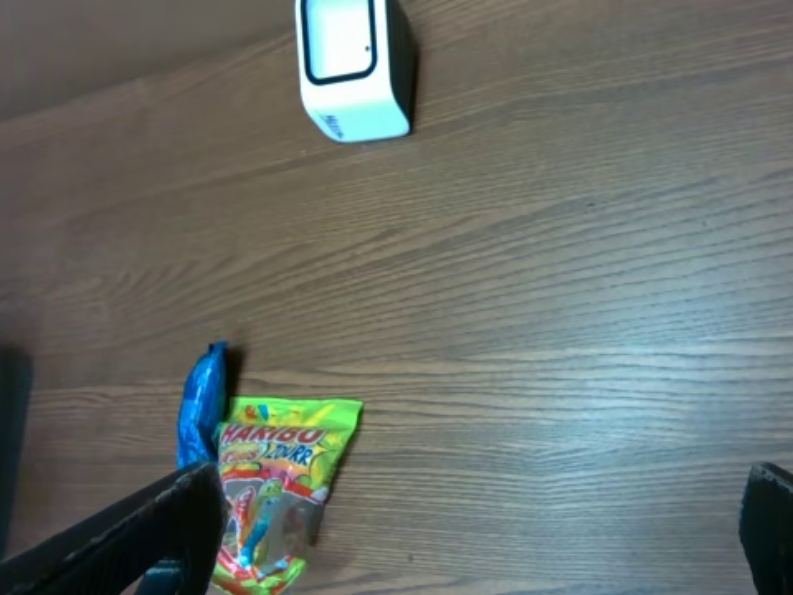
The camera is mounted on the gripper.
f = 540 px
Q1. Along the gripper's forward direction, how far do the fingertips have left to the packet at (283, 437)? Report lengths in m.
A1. 0.270 metres.

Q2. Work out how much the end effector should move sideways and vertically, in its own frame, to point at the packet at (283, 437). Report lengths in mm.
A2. Left by 159 millimetres and down by 211 millimetres.

